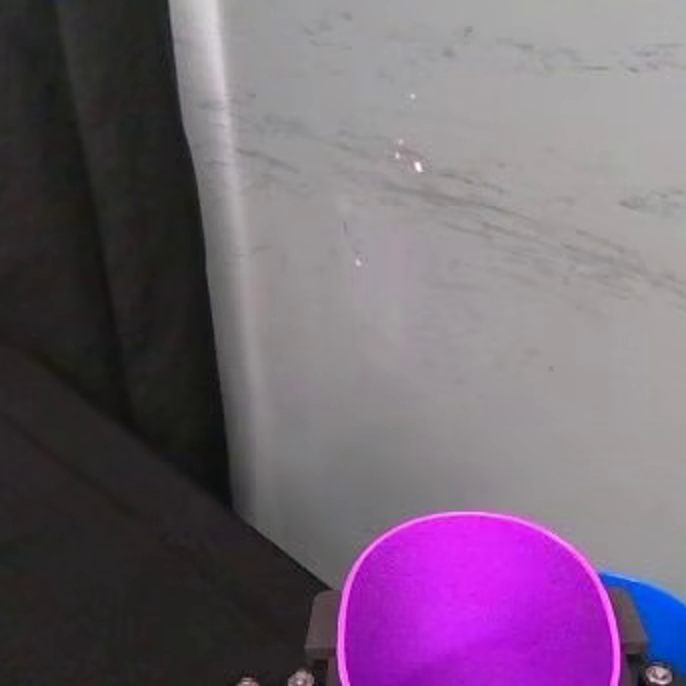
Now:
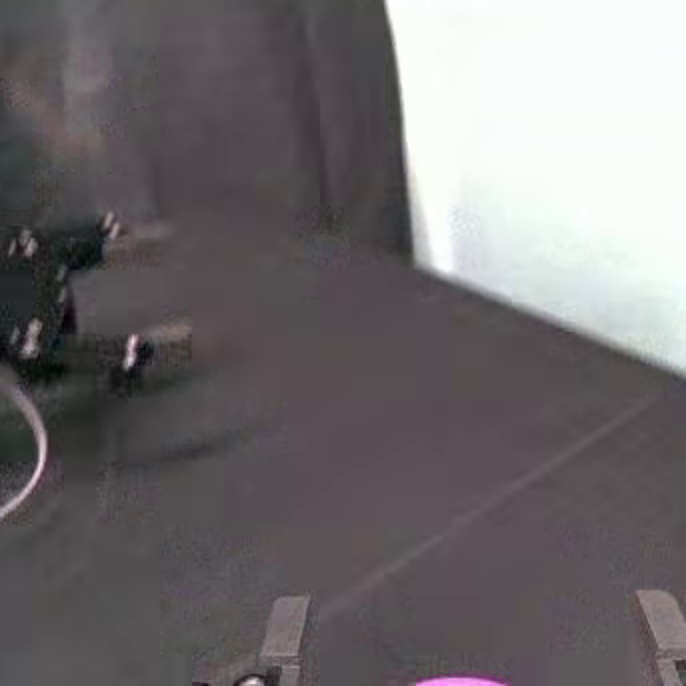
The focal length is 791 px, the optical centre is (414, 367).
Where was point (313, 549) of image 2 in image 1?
out of view
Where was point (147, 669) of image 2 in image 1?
out of view
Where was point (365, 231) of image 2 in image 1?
[161, 367]
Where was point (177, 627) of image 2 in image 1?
out of view
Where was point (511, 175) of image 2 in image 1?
[319, 315]
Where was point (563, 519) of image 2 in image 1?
out of view
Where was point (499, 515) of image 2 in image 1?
out of view
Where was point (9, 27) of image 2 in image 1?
out of view
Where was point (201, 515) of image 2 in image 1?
out of view
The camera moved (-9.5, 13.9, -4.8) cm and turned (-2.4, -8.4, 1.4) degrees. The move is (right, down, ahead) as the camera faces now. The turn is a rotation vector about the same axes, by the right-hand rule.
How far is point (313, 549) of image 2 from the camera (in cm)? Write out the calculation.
Match in image 1: out of view, so can't triangulate
Depth: about 37.2 cm
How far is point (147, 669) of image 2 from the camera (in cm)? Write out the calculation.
Match in image 1: out of view, so can't triangulate
Depth: about 31.6 cm
